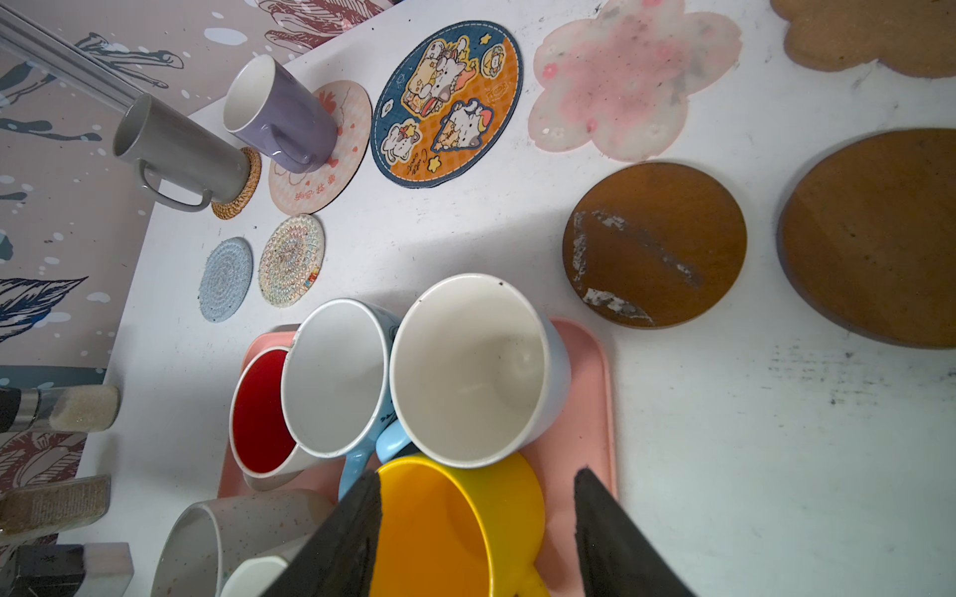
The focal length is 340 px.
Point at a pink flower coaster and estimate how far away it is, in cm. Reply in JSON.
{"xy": [622, 65], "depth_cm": 27.2}
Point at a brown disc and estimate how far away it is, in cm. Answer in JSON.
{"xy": [655, 233], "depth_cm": 22.4}
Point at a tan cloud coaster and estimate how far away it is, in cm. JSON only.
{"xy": [841, 34], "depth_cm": 20.9}
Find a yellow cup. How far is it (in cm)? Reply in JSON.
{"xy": [469, 564], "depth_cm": 21.8}
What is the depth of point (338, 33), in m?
0.508
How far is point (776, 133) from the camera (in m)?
0.216
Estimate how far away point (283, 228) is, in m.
0.412
